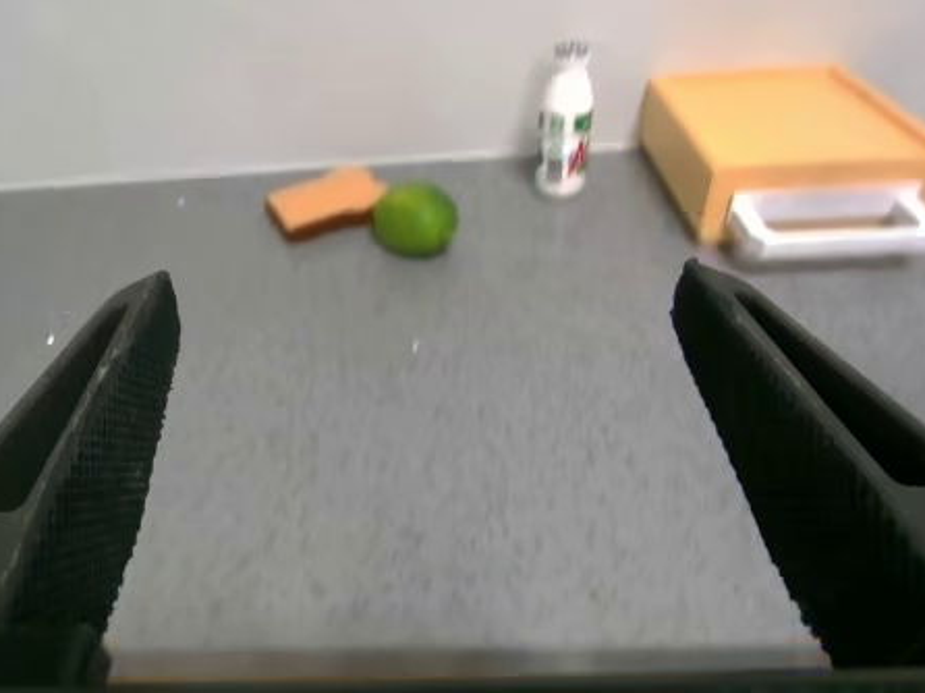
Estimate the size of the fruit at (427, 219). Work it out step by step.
True size ~ 7.7 cm
Edge pixels: (374, 219), (457, 219)
Apparent size = 457 - 374 = 83 px
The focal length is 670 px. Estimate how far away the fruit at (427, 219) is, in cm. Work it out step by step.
Depth = focal length * true size / apparent size = 670 * 7.7 / 83 = 62.2 cm
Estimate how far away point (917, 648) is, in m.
0.065
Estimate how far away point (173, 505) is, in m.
0.436
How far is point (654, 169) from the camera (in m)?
0.716
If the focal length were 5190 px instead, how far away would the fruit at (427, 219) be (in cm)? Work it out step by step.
Depth = focal length * true size / apparent size = 5190 * 7.7 / 83 = 481.5 cm
